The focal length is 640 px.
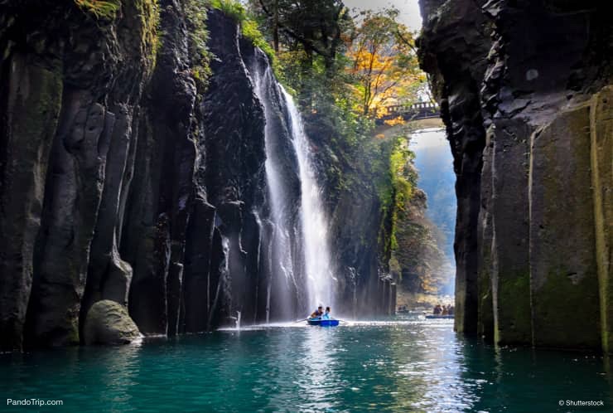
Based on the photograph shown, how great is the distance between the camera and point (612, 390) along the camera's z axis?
822 cm

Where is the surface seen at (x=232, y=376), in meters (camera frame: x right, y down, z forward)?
(-1.17, 2.70, 10.21)

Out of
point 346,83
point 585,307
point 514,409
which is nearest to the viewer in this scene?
point 514,409

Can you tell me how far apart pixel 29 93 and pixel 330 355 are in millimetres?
8674

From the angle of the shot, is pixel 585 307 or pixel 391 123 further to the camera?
pixel 391 123

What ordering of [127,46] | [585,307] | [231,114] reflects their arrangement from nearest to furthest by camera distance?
[585,307]
[127,46]
[231,114]

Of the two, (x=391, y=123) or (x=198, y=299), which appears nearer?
(x=198, y=299)

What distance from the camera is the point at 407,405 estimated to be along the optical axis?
757cm

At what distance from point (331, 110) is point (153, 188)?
2120cm

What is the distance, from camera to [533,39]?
14266 mm

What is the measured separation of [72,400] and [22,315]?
6425 mm

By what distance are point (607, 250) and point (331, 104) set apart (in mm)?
28910

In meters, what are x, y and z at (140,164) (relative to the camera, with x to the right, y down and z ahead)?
(-5.04, -1.27, 19.56)

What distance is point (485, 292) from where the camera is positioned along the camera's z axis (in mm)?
17438

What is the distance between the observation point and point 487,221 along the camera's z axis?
1697cm

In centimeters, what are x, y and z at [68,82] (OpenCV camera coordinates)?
(-570, -297, 1544)

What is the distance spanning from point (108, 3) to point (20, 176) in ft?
16.0

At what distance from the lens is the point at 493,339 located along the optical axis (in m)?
16.5

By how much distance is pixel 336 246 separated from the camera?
40.5 metres

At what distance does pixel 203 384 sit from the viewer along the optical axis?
30.6 ft

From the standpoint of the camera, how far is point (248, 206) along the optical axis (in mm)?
27516

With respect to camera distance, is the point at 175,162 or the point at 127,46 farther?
the point at 175,162

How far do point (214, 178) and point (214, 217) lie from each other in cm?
264
